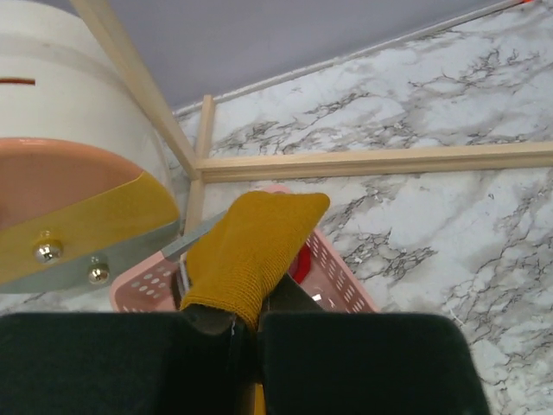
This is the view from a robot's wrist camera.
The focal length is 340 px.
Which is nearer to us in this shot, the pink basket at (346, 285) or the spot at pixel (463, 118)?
the pink basket at (346, 285)
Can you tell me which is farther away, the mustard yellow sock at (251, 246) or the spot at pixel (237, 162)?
My answer is the spot at pixel (237, 162).
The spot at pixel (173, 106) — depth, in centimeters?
53 centimeters from the camera.
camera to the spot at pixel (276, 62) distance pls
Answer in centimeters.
Around 52 centimeters.
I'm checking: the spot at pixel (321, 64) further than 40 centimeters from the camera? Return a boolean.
True
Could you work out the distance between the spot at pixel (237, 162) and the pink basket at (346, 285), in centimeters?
Around 20 centimeters.
